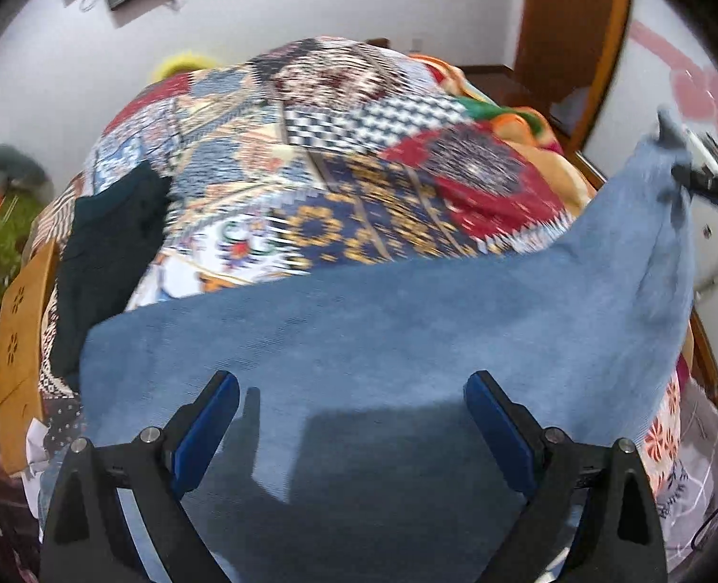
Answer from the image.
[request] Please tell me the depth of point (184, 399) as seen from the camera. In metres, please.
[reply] Roughly 0.123 metres from the viewpoint.
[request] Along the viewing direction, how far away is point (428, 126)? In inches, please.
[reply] About 12.6 inches.
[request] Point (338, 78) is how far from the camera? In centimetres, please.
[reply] I'd say 36.0 centimetres.
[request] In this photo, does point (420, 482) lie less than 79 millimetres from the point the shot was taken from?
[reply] No.
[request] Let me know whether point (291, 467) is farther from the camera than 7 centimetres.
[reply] Yes.
